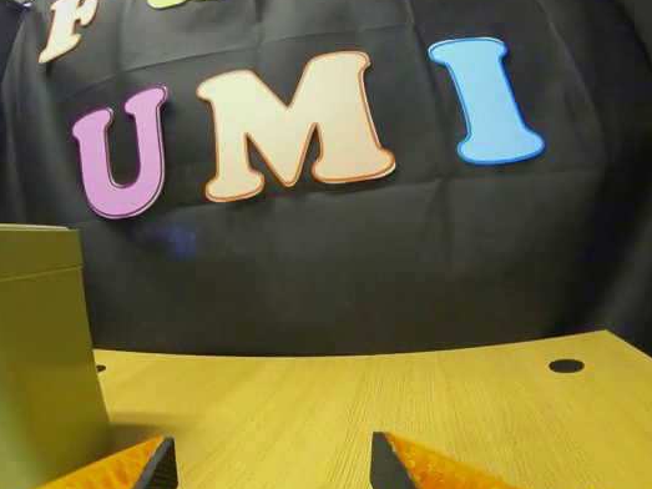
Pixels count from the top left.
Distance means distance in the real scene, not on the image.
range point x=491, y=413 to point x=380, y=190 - 479 mm
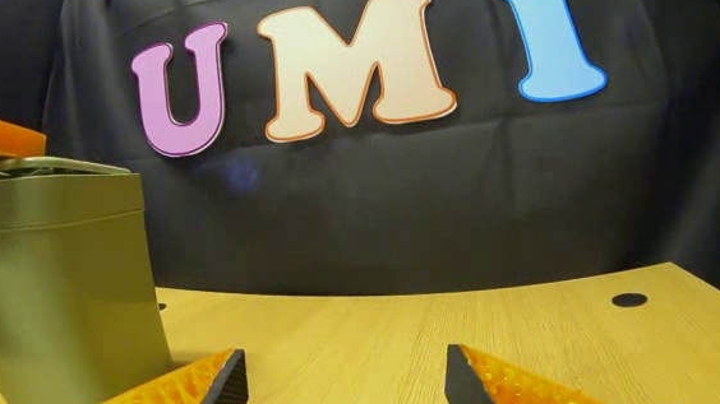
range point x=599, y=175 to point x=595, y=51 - 270 mm
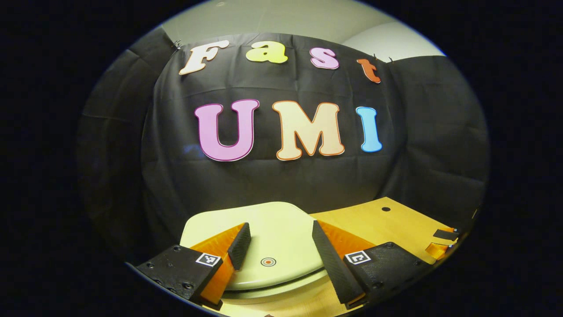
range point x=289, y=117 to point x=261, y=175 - 299 mm
